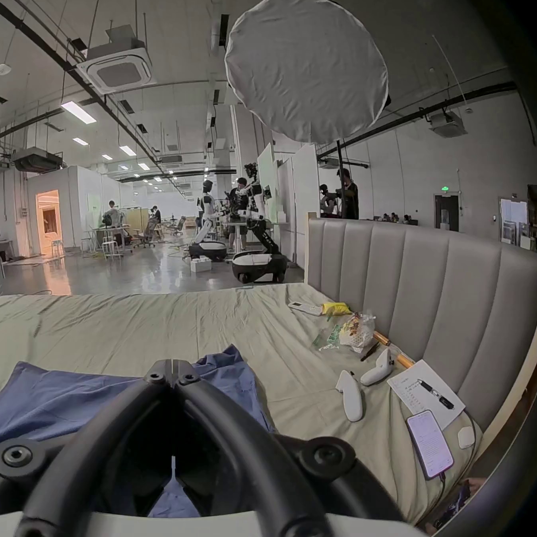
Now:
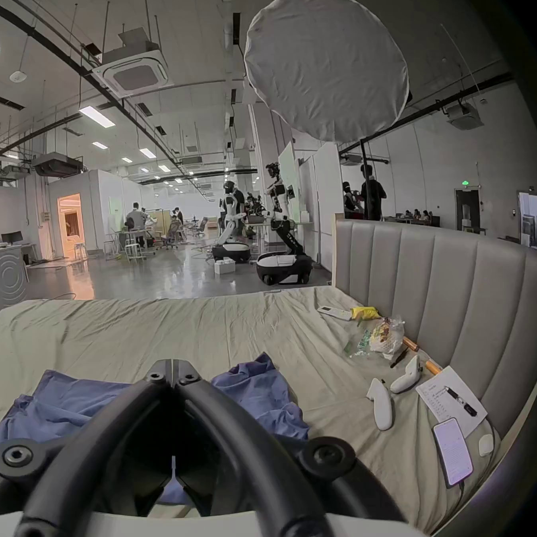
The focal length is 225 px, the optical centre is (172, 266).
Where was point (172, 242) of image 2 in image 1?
[149, 240]
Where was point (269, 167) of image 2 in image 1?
[247, 167]
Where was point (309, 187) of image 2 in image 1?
[287, 188]
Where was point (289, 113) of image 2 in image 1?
[266, 114]
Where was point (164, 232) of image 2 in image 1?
[141, 230]
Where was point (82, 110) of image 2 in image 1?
[64, 105]
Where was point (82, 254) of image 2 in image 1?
[59, 251]
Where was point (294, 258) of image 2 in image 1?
[269, 257]
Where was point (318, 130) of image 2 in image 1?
[294, 131]
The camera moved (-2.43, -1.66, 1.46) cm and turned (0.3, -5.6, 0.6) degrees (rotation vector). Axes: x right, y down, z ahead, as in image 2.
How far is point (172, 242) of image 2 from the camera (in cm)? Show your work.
Match in image 1: (149, 240)
Lens distortion: small
Corrected for the turn = (149, 240) rotated by (-0.3, 5.6, -0.6) degrees = (171, 241)
Parallax in x = 171 − 172 = -1 px, too small to triangulate
Estimated depth ≈ 693.9 cm
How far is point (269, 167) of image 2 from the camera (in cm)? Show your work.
Match in image 1: (247, 167)
Lens distortion: too large to triangulate
Estimated depth ≈ 253.1 cm
